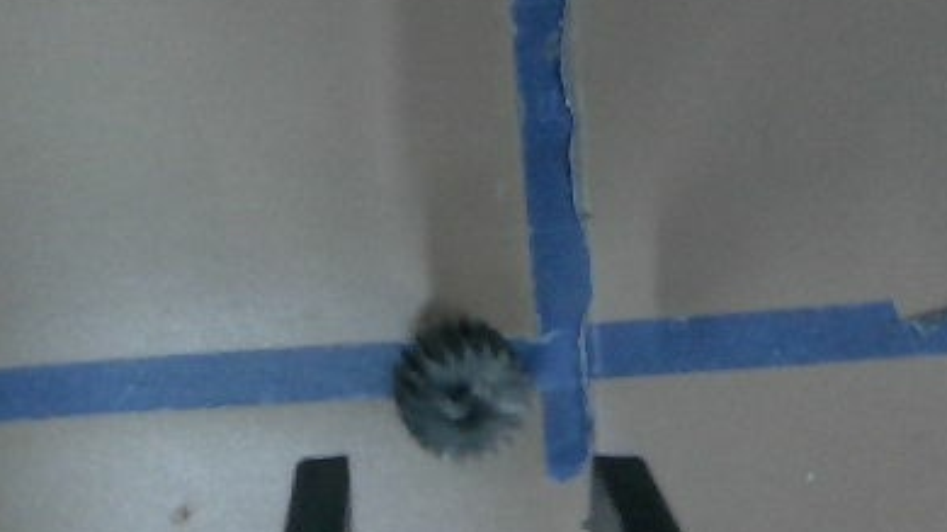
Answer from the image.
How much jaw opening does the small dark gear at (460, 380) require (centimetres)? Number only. 2.3
